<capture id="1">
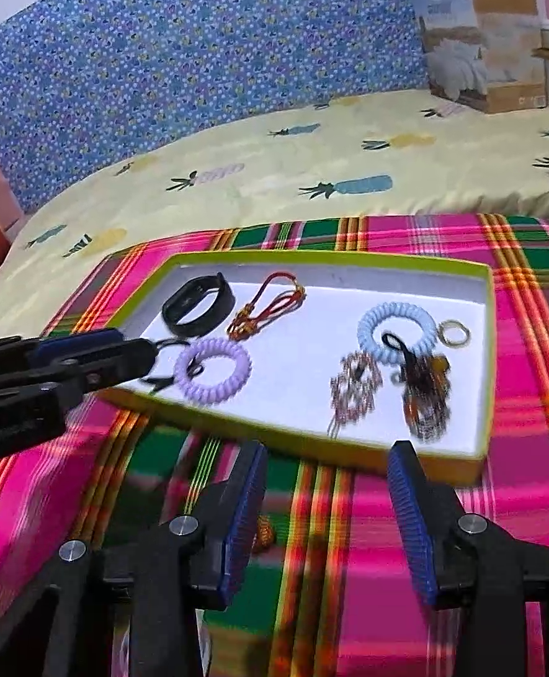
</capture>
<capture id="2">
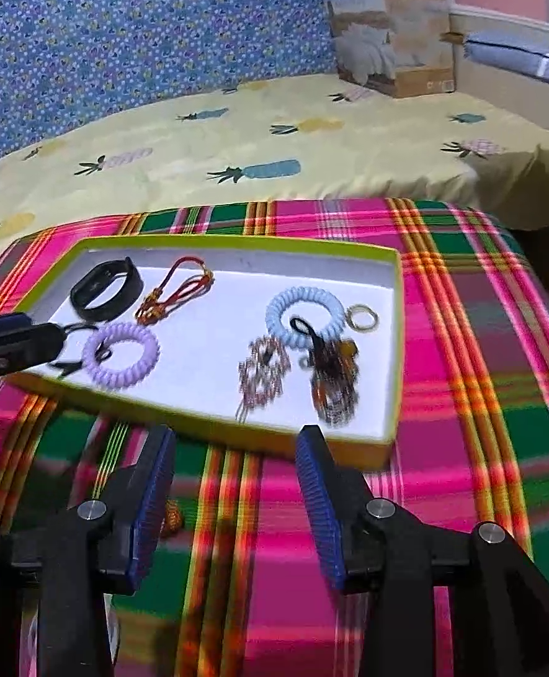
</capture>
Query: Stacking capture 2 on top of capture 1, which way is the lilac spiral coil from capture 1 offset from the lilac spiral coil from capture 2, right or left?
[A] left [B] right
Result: [B]
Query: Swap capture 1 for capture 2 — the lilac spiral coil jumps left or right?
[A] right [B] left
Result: [B]
